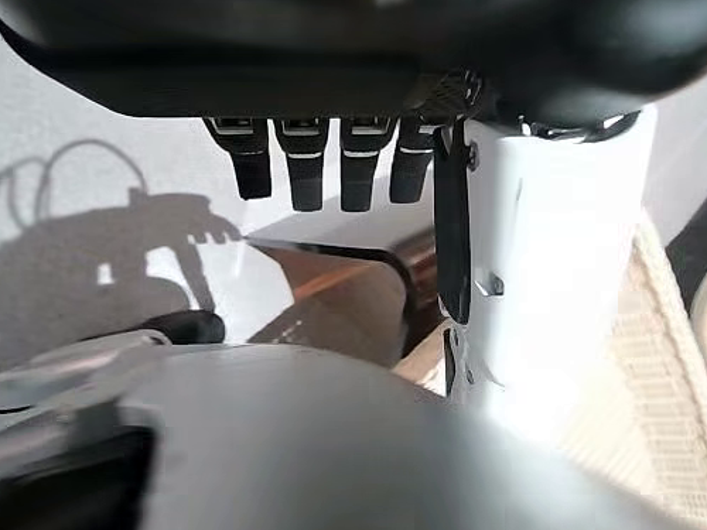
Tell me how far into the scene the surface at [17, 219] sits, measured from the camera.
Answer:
50.9 cm.
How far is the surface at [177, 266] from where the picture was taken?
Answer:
59.4 cm.
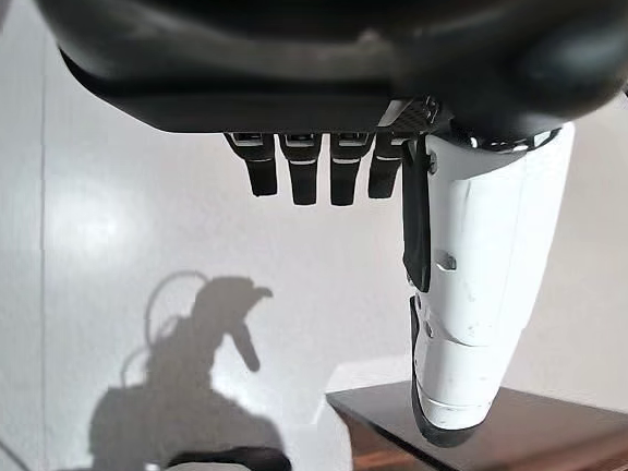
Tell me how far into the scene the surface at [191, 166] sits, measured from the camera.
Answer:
65.8 cm.
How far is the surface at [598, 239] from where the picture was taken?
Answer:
90.7 cm.
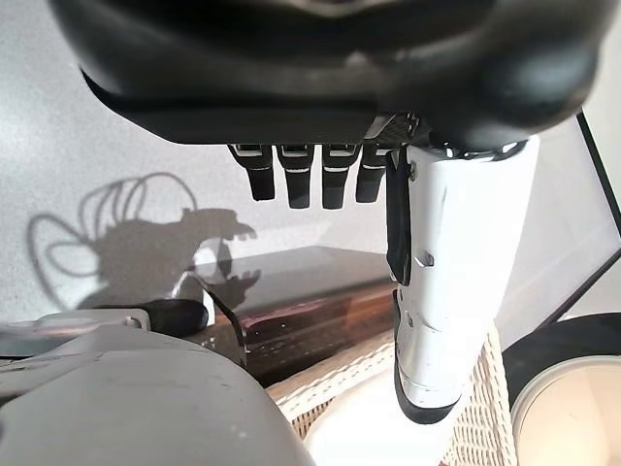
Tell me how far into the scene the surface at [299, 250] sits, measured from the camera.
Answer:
67.1 cm.
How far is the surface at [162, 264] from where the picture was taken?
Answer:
55.3 cm.
